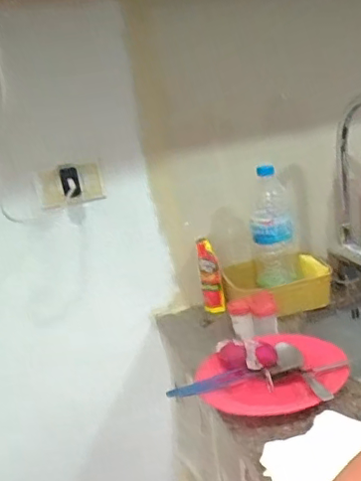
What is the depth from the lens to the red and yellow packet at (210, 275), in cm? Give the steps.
Edge pixels: (205, 237), (216, 313)
Actual size across the line of sight ≈ 15.1 cm
Size in the image = √((216 − 205)² + (313 − 237)²) = 77 px
Focal length ≈ 570 px
Distance from the camera = focal length × actual size / size in the image = 570 × 15.1 / 77 = 111.8 cm
